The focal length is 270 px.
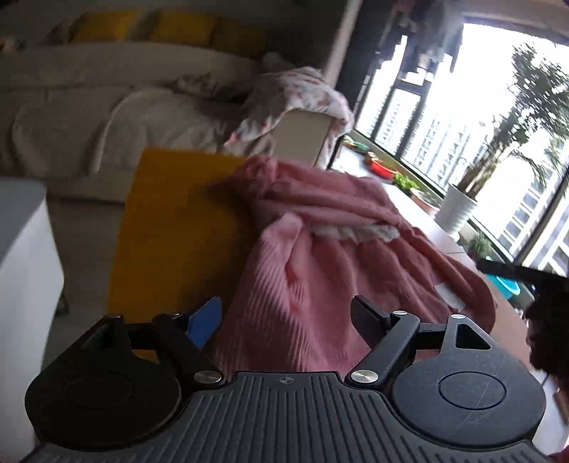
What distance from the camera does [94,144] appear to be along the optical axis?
74.4 cm

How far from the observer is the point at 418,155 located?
2629 millimetres

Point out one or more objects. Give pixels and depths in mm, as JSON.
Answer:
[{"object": "orange wooden table", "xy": [171, 228], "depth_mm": 255}, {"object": "pink ribbed garment", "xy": [320, 256], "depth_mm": 273}]

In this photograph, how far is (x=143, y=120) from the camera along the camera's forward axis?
794 mm

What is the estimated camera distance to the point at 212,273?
0.226m

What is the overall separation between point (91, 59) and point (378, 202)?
5.520ft

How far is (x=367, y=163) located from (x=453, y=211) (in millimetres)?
1411

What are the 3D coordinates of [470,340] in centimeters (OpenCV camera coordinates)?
(6.4, 3.6, 7.0)

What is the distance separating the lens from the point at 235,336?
0.157 metres

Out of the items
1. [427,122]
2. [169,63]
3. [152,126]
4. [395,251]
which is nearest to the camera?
[395,251]

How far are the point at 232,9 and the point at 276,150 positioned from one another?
1.107m

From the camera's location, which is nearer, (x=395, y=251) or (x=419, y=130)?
(x=395, y=251)

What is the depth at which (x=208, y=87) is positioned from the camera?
114.9cm

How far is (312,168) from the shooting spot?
1.195 ft

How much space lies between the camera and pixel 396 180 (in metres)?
2.504

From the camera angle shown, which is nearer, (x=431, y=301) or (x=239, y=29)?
(x=431, y=301)

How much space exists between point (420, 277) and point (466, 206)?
70.81 inches

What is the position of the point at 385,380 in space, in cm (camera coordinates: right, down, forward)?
(2.6, 3.8, 5.8)
